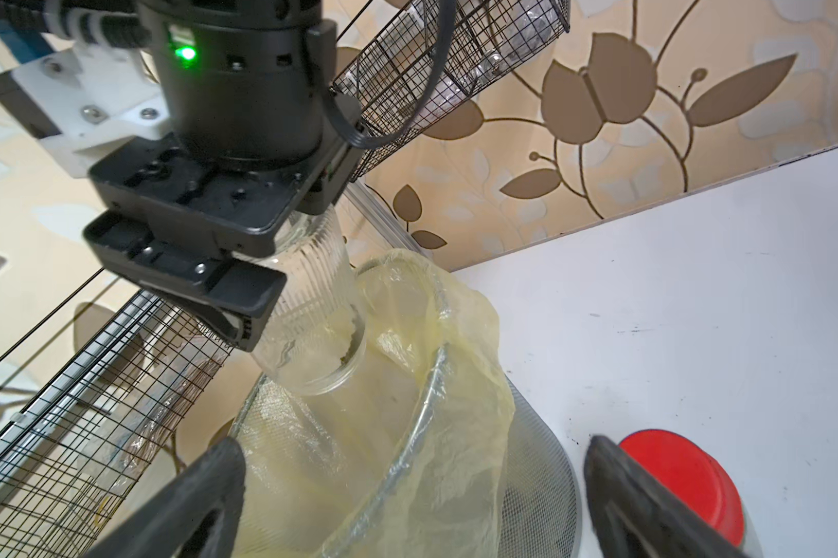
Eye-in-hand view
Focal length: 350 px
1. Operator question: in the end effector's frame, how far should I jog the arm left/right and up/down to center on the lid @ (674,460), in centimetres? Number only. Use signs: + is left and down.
-17.1, 12.5
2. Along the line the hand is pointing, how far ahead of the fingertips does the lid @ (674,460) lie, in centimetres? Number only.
8.5
